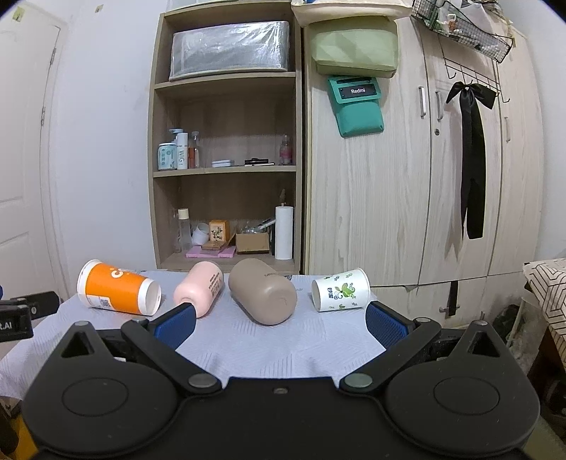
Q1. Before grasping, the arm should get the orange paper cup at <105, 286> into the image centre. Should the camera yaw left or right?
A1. Left.

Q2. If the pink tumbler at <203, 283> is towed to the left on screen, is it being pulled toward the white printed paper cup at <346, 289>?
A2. No.

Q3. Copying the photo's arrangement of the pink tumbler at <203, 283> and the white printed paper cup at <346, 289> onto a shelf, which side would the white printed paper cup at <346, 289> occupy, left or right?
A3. Right.

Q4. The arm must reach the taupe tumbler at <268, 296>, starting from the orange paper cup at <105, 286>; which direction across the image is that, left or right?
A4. Right.

